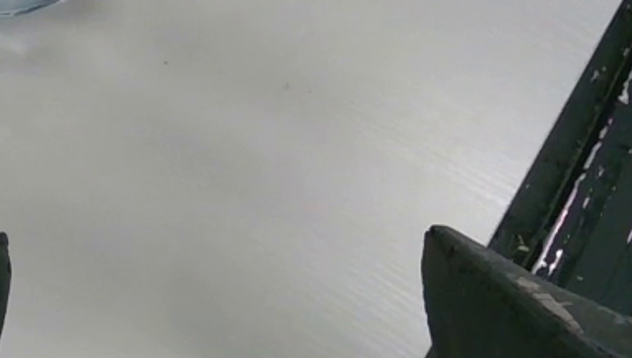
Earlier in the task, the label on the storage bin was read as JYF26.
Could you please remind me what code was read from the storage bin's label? JYF26
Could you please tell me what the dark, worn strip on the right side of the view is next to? A pale, smooth surface
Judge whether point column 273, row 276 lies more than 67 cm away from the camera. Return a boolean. false
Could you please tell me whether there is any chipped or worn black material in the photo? Yes, there is.
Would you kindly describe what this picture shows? A close view of a mostly bare, pale surface, with dark gripper fingers at the edges, a worn black strip on the right and part of a bluish, clear-looking object in the top left corner.
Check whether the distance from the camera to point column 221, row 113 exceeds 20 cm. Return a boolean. true
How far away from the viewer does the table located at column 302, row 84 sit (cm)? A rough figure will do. Somewhere near 42 cm.
